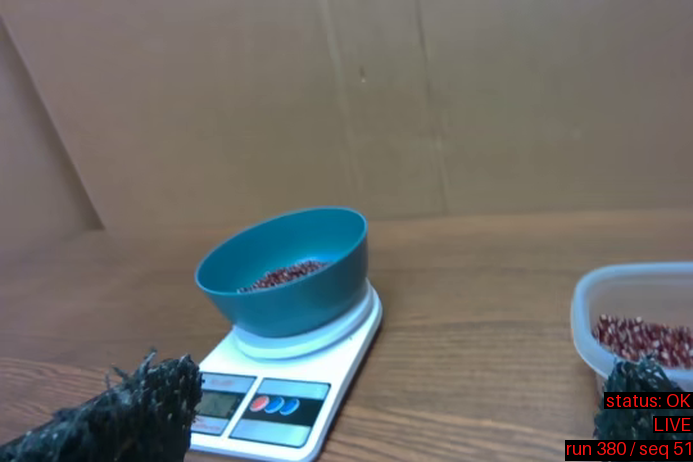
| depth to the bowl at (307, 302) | 0.353 meters |
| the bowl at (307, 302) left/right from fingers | left: 0.085 meters |
